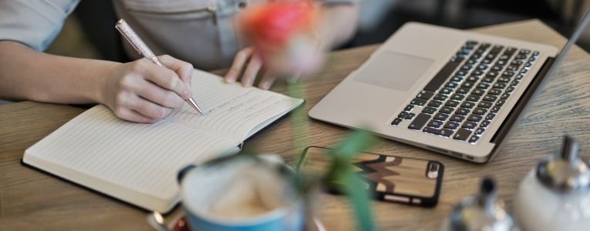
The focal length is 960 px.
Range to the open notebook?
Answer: 35 inches.
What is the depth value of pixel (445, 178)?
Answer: 33 inches.
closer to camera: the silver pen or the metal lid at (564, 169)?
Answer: The metal lid.
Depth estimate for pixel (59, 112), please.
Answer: 39 inches.
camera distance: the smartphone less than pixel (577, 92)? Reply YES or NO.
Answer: YES.
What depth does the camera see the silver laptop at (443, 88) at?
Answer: 38 inches.
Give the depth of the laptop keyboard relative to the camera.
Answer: 37 inches.
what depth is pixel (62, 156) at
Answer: 35 inches.
